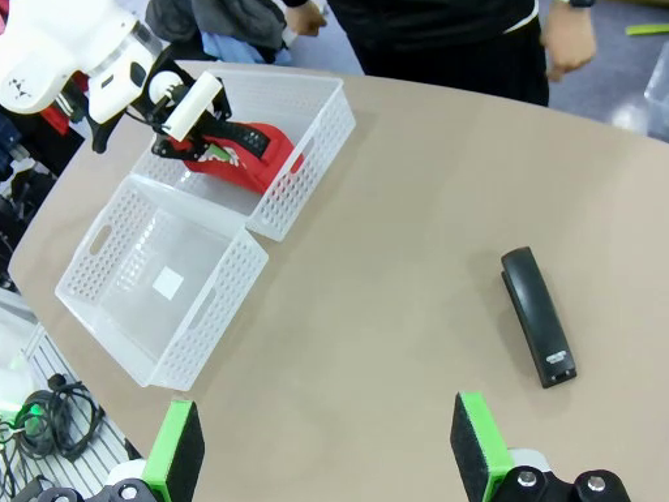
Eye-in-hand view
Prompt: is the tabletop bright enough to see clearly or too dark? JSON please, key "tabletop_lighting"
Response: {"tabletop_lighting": "bright enough to see clearly"}

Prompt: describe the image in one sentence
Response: A gripper's green-and-black fingers hang over a beige table with two white perforated baskets and a black item on it, while another robot arm reaches into the basket holding something red and people stand nearby.

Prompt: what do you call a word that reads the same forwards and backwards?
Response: It's called a palindrome.

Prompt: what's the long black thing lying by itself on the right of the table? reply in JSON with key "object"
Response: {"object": "stapler"}

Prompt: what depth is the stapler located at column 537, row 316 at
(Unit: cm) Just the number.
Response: 36.8

